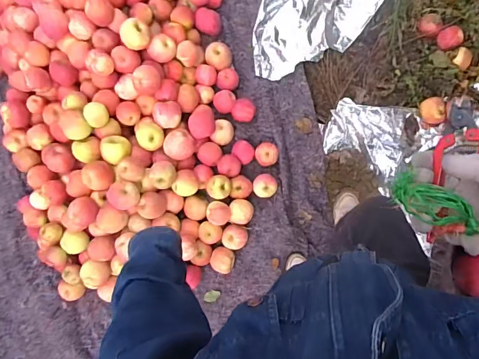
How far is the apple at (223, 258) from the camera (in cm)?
129.8
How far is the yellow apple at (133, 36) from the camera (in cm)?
114.8
